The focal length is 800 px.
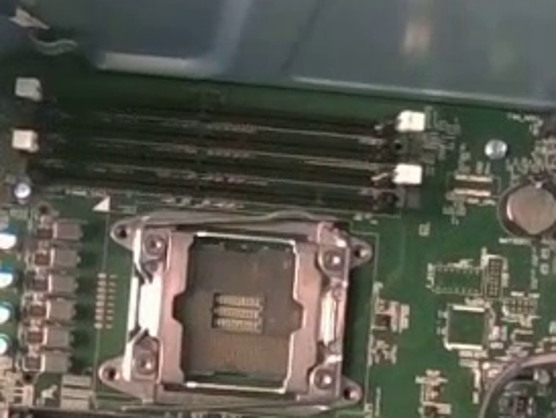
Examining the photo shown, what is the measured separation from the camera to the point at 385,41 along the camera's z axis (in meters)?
0.293

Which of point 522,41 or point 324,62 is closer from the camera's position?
point 522,41

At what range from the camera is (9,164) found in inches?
12.30

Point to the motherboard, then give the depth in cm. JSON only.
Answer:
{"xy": [465, 323], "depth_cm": 33.4}

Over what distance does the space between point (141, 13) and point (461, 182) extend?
147 mm

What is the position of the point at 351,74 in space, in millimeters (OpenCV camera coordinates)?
(26, -50, 325)

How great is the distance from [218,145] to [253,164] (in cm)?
1.6

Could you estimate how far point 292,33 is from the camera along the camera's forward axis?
0.948 feet

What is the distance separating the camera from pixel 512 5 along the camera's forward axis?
262 mm

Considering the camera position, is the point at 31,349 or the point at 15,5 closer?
the point at 15,5

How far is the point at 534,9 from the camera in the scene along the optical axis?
264 millimetres

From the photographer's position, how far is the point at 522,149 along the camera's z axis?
1.152 feet

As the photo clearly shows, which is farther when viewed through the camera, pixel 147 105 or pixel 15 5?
pixel 147 105

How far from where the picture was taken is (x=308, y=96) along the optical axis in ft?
1.103

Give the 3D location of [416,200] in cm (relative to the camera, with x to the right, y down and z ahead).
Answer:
(5.3, -0.2, 33.1)

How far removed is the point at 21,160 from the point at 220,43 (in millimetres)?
90

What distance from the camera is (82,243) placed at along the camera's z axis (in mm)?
312

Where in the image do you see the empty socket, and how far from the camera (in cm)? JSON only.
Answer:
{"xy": [237, 310], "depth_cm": 31.6}

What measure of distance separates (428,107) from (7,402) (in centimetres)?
20.7
